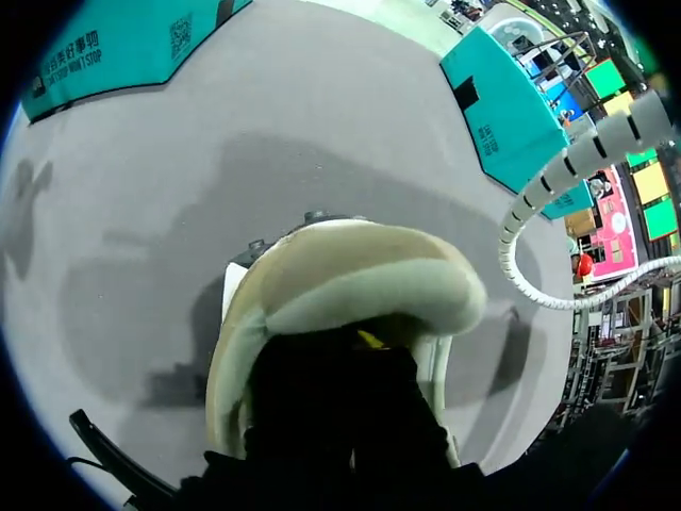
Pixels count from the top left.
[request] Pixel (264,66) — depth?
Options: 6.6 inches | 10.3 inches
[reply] 6.6 inches
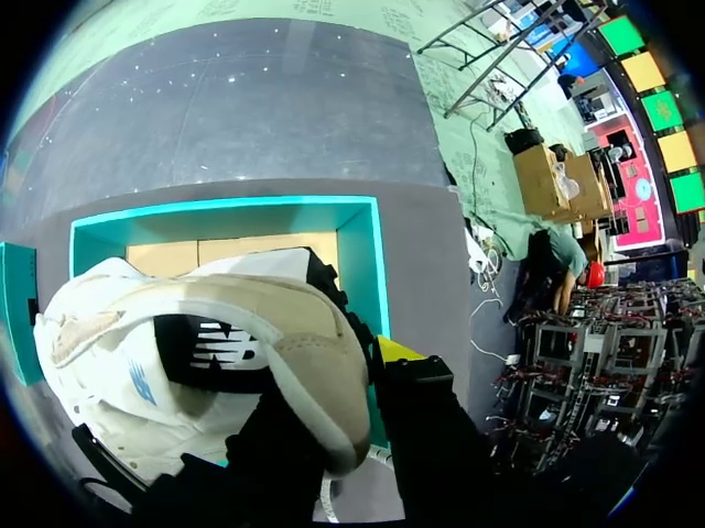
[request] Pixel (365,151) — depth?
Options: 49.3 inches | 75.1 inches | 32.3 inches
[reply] 49.3 inches
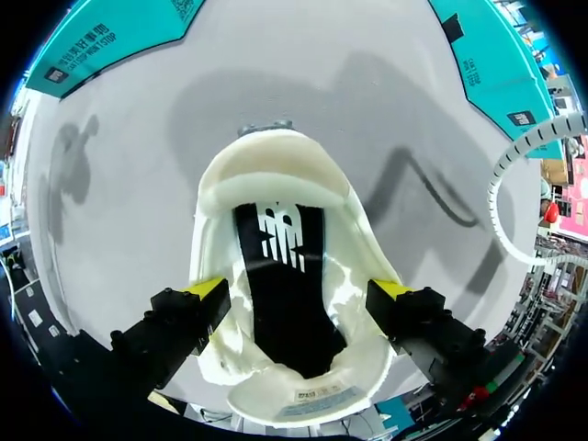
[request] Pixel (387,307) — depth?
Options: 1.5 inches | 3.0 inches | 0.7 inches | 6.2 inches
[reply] 3.0 inches
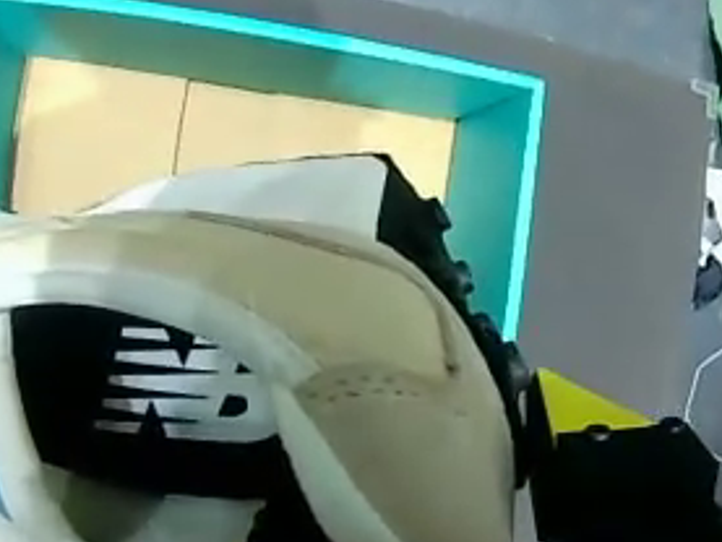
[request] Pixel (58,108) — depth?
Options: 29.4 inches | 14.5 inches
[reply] 14.5 inches
